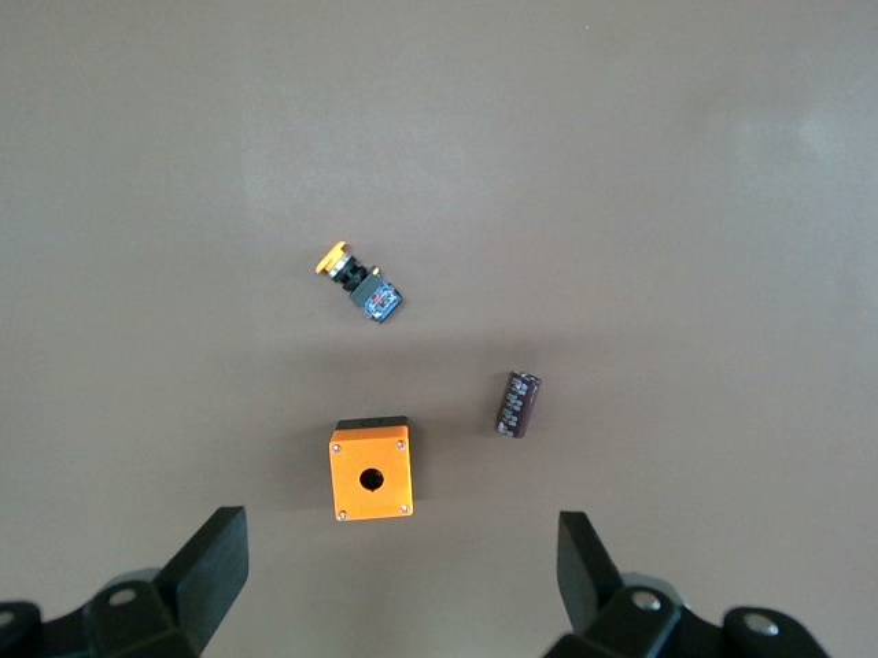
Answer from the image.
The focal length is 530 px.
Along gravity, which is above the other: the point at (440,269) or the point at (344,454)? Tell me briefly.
The one that's higher is the point at (344,454).
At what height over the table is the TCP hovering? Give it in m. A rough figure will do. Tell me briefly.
The fingertips are 0.37 metres off the table.
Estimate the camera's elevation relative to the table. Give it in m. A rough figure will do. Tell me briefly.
The camera is 0.52 metres above the table.
